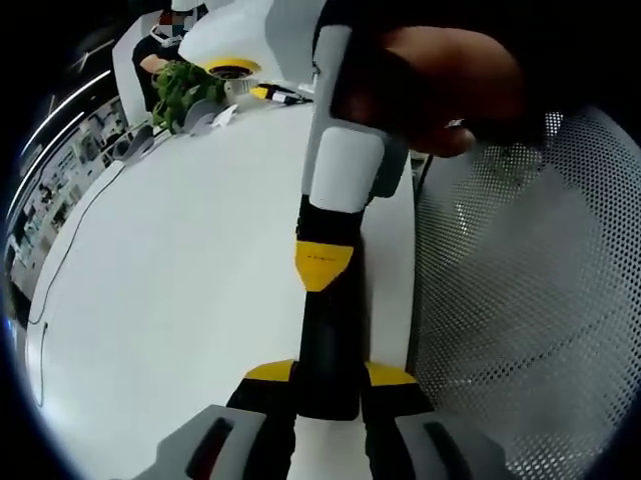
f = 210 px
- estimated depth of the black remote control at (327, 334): 12.1 cm
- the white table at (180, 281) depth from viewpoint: 15.8 cm
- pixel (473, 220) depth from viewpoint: 13.0 cm
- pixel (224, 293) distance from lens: 15.2 cm
